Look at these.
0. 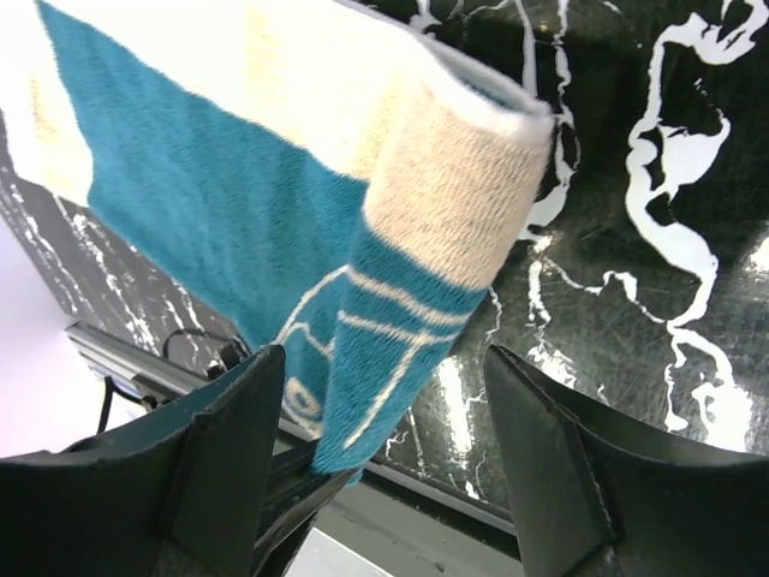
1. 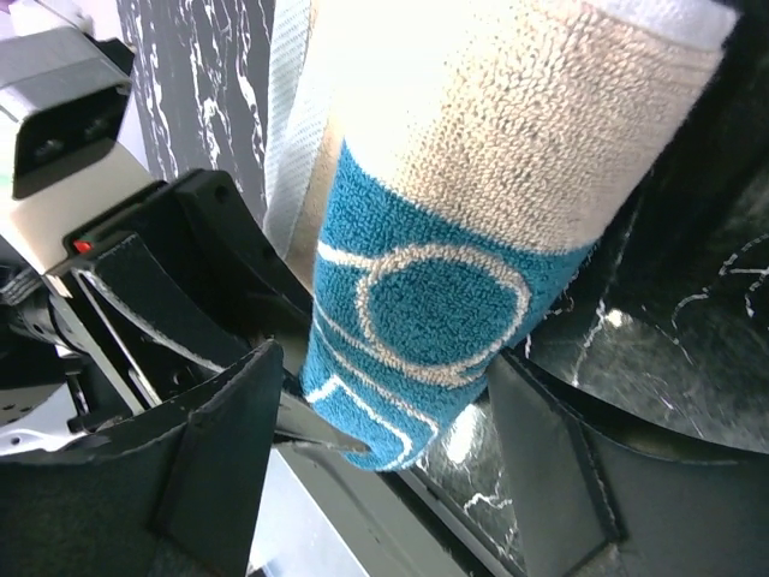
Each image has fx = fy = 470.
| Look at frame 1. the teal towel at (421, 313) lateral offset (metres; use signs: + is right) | 0.010 |
